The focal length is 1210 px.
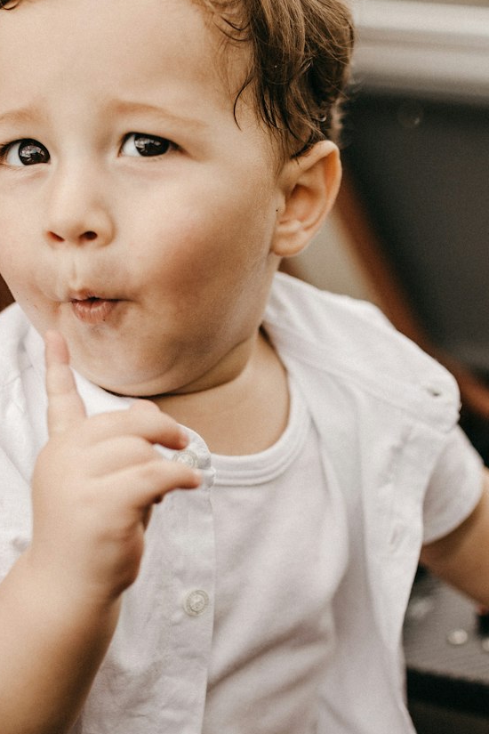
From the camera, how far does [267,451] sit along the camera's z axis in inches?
28.4

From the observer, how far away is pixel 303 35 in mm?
639

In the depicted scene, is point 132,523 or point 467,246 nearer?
point 132,523

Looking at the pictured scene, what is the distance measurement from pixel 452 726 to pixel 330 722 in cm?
12

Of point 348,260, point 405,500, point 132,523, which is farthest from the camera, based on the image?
point 348,260

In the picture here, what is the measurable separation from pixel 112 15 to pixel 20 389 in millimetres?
210

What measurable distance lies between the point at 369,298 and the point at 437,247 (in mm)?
179

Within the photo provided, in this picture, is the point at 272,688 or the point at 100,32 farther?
the point at 272,688

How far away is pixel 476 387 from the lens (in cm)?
167

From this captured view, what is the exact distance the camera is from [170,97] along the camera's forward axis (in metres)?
0.57

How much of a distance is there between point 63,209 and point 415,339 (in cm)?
116

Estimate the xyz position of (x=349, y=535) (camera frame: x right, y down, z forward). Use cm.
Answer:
(7, 11, 79)

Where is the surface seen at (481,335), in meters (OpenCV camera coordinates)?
(0.33, -0.04, 1.73)

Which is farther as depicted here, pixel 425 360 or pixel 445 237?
pixel 445 237

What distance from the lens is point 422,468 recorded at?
789mm

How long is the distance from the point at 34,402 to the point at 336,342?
0.77 feet

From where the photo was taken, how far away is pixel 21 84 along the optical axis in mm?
573

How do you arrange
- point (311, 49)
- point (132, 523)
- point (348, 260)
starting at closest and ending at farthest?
point (132, 523)
point (311, 49)
point (348, 260)

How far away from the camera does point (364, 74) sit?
169 centimetres

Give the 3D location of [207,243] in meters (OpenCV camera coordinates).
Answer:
(-0.02, -0.06, 0.59)

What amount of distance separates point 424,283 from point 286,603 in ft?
3.59

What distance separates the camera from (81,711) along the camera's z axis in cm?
62

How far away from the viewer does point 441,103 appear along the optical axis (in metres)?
1.67
